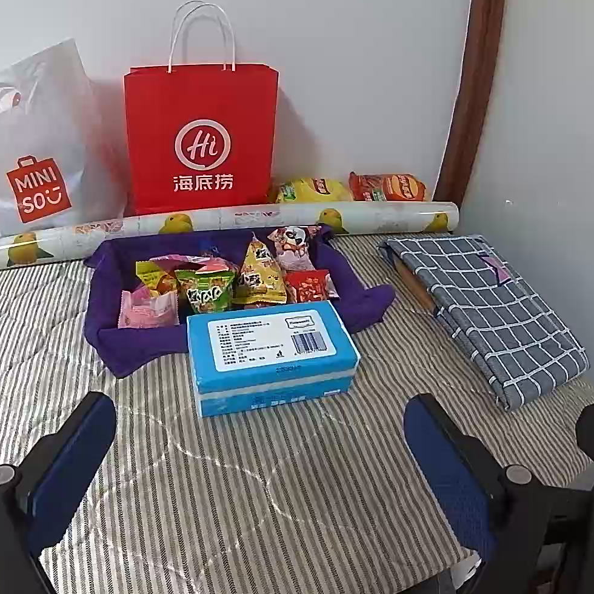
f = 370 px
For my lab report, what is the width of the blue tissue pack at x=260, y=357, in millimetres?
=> 98 mm
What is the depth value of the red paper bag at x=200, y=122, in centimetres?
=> 50.7 cm
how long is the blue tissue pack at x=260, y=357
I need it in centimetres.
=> 15.7 cm
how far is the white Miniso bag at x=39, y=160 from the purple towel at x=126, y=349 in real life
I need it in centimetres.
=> 31.4 cm
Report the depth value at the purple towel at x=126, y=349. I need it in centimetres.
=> 37.9 cm
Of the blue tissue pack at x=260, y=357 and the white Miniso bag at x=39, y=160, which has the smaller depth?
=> the blue tissue pack
